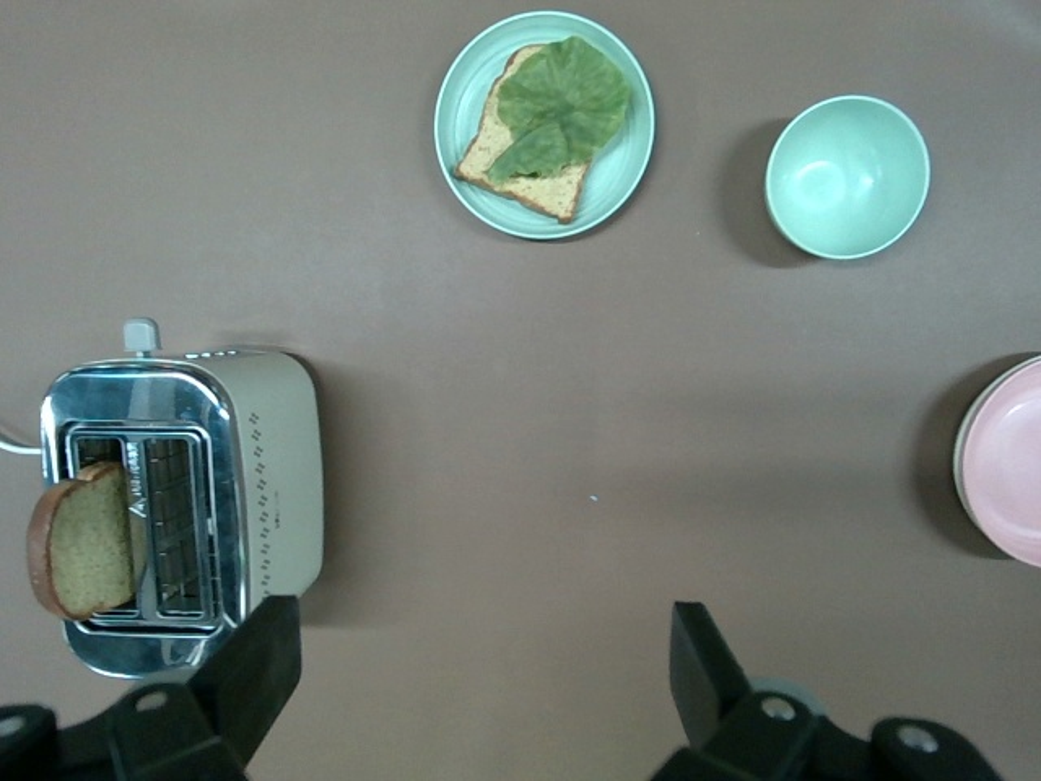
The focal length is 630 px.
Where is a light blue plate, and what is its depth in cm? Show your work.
Location: (615, 171)
Endpoints: (435, 125), (654, 125)
Size in pixels = 654 - 435 = 219 px
Actual size: about 19.9 cm
Depth = focal length * actual size / size in pixels = 630 * 19.9 / 219 = 57.2 cm
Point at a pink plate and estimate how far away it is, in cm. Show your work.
Location: (999, 440)
Endpoints: (997, 379), (997, 545)
Size in pixels = 545 - 379 = 166 px
Actual size: about 15.2 cm
Depth = focal length * actual size / size in pixels = 630 * 15.2 / 166 = 57.7 cm
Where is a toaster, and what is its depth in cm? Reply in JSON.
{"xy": [212, 430], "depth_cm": 45.6}
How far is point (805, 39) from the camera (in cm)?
56.6
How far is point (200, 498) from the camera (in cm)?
46.6
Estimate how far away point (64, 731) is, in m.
0.11
